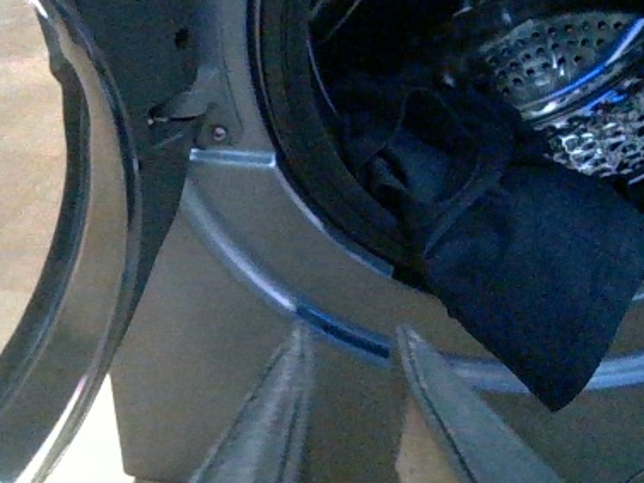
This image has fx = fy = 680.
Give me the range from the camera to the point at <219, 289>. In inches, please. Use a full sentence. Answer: In camera coordinates, the point at <219, 289> has a depth of 20.2 in.
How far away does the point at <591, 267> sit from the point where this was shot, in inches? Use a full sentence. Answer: In this image, the depth of the point at <591, 267> is roughly 17.8 in.
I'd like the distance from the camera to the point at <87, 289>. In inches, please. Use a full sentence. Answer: Along the camera's viewing axis, the point at <87, 289> is 12.1 in out.
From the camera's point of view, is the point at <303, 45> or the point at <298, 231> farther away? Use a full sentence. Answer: Of the two, the point at <298, 231> and the point at <303, 45>, the farther is the point at <298, 231>.
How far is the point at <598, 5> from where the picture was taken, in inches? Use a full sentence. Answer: The point at <598, 5> lies at roughly 29.4 in from the camera.
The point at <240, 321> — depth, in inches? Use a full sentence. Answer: The photo places the point at <240, 321> at a depth of 20.9 in.
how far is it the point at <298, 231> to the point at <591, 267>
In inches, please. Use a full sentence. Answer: The real-world distance between the point at <298, 231> and the point at <591, 267> is approximately 7.7 in.
